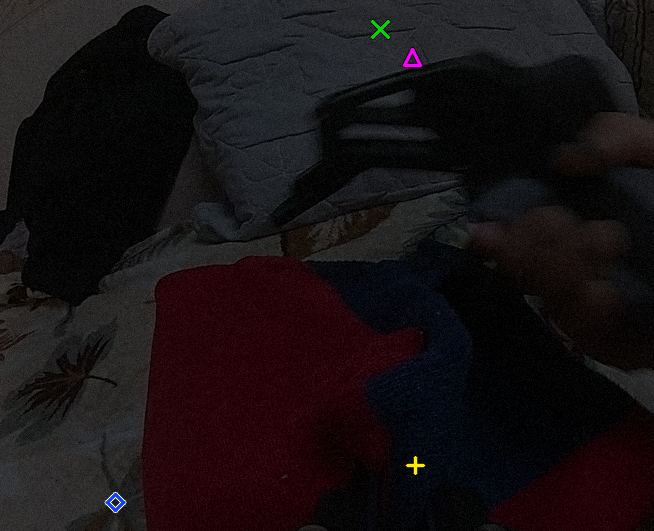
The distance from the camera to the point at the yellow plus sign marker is four inches.
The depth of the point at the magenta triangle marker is seventeen inches.
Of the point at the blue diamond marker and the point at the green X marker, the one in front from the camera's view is the point at the blue diamond marker.
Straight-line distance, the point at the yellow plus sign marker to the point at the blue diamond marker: nine inches.
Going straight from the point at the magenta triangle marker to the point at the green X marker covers two inches.
